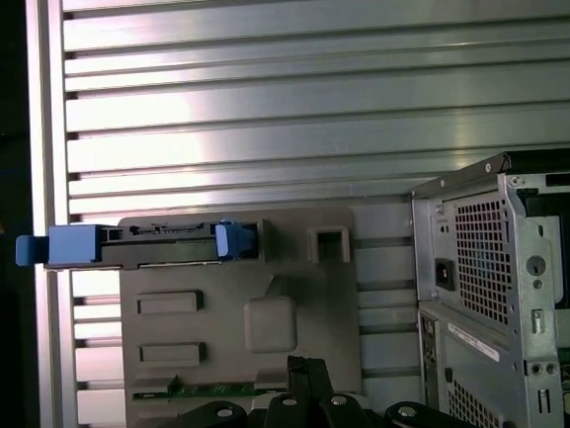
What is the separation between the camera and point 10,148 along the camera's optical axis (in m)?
1.203

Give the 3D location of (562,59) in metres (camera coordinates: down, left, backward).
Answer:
(-0.144, -0.260, -0.364)

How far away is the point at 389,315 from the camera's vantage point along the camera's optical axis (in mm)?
356

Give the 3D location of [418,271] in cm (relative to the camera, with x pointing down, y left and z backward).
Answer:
(5.1, -11.9, -34.8)

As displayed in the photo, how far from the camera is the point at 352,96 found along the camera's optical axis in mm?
369

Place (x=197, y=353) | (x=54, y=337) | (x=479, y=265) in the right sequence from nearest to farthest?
1. (x=479, y=265)
2. (x=197, y=353)
3. (x=54, y=337)

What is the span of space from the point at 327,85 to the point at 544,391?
0.290 metres

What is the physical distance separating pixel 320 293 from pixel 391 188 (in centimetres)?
11.7

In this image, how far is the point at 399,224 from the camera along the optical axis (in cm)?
36.0

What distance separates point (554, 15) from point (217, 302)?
413 mm

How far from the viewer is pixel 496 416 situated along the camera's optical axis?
0.213 metres

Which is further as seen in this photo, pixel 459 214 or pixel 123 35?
pixel 123 35

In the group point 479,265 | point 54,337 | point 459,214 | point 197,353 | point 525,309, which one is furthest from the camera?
point 54,337

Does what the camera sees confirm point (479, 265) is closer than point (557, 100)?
Yes

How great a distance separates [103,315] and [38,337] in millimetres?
67

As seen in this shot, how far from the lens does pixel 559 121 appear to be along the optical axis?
36.1 cm

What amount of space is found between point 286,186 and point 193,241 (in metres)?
0.170

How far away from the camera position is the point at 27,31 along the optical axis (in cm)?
38.3

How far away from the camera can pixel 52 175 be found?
0.376 meters

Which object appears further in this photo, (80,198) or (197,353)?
(80,198)

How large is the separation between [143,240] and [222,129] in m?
0.186

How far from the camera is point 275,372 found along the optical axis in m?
0.350

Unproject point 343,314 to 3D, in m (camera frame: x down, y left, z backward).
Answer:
(0.091, -0.053, -0.353)
